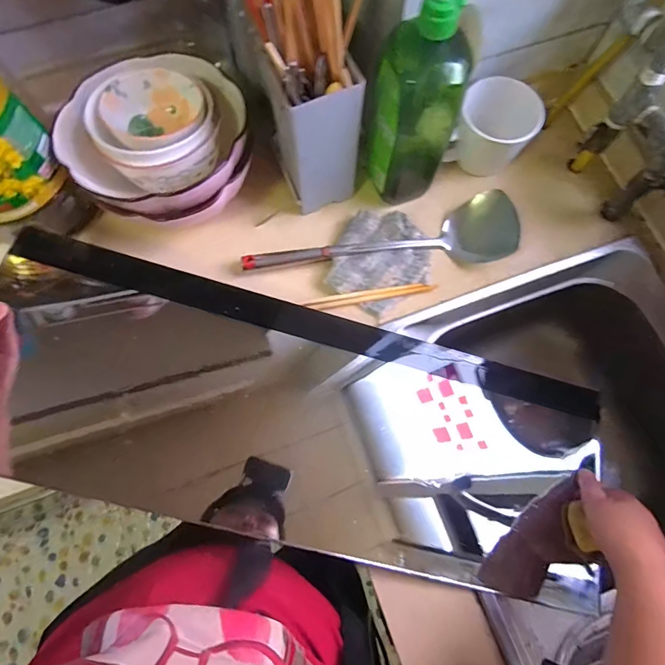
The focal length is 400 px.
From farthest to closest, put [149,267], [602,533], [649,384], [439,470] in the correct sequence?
[439,470]
[149,267]
[649,384]
[602,533]

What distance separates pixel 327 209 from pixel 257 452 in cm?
173.8

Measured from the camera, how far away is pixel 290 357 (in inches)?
79.41

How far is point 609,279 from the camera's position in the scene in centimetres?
54.4

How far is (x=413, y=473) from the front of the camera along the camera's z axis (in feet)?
6.203

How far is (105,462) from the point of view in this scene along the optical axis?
1.614m

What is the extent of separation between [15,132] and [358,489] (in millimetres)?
2136

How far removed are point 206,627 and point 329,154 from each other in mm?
462

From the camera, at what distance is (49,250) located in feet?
2.599

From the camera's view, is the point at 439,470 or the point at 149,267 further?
the point at 439,470

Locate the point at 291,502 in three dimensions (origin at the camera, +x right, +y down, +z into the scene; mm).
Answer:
(-218, 912, 2176)

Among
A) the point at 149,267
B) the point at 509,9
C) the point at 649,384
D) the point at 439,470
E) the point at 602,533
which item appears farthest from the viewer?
the point at 439,470

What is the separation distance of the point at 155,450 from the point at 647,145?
6.171 ft

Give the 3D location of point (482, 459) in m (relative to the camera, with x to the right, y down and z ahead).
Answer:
(0.494, 0.417, 1.332)

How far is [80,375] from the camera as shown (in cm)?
104.6

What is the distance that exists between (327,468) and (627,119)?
2.031m

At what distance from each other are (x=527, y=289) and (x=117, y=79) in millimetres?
573

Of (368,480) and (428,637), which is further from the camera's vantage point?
(368,480)

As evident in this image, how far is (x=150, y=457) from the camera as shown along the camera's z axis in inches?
69.40

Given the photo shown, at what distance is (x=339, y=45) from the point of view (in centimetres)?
38.0

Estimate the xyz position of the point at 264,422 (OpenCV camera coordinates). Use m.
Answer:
(-0.349, 0.464, 2.088)

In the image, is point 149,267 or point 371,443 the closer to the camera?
point 149,267

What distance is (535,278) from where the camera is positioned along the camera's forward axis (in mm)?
537
